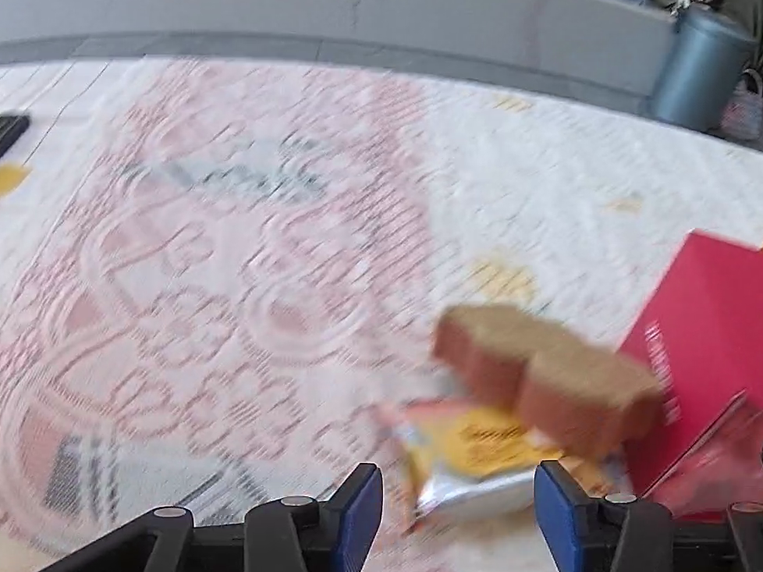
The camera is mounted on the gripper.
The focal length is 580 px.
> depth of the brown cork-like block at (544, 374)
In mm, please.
About 271 millimeters
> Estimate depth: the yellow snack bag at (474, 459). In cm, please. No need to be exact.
About 27 centimeters
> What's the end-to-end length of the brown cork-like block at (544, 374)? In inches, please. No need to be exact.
About 5 inches
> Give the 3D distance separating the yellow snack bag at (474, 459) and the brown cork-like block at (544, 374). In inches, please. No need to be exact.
About 2 inches
